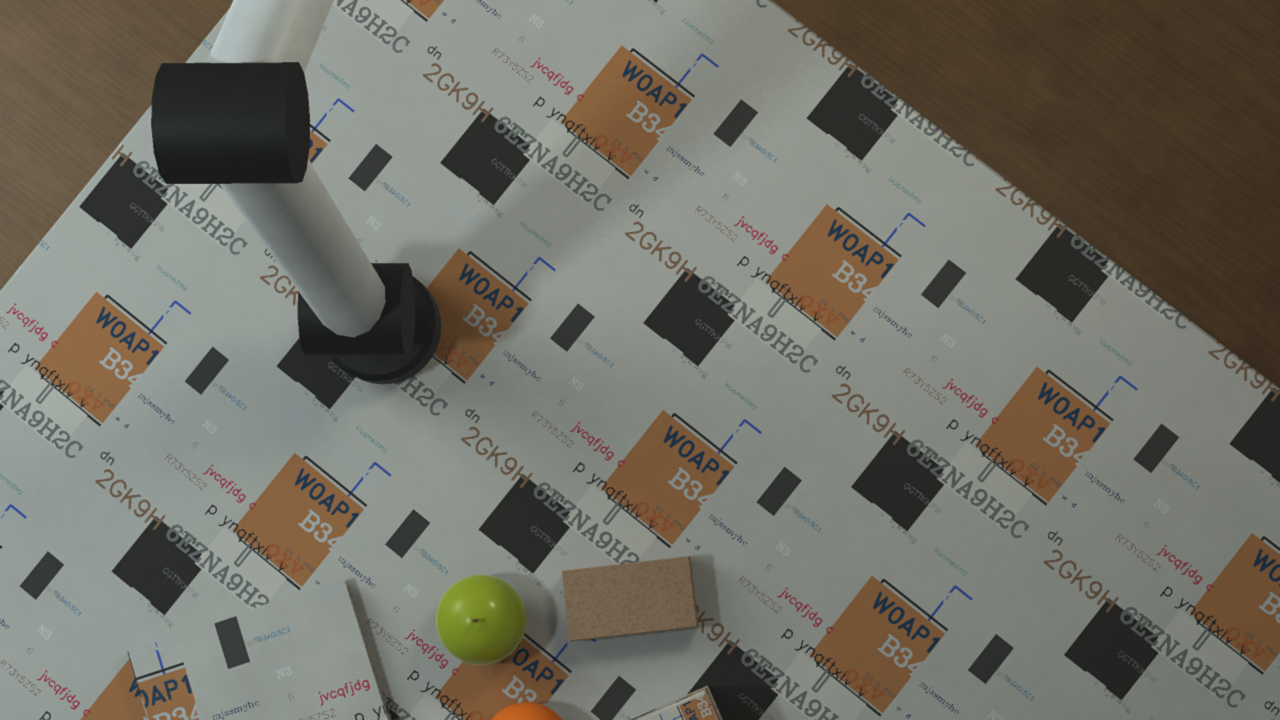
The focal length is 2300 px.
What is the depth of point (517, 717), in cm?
151.8
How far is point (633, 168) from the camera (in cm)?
159.7
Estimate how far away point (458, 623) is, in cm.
152.1
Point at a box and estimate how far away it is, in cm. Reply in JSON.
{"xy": [630, 598], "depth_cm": 154.5}
